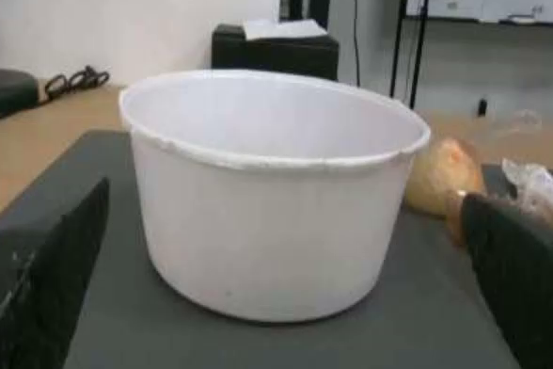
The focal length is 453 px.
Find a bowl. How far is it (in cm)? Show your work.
Pixel: (268, 262)
Edges: (135, 177), (397, 216)
Size in pixels = sqrt((397 - 135)^2 + (216 - 177)^2) = 265 px
Actual size ≈ 16.7 cm
Depth = focal length * actual size / size in pixels = 453 * 16.7 / 265 = 28.5 cm
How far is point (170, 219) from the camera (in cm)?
27.3
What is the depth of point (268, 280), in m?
0.265
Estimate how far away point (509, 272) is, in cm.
10.2
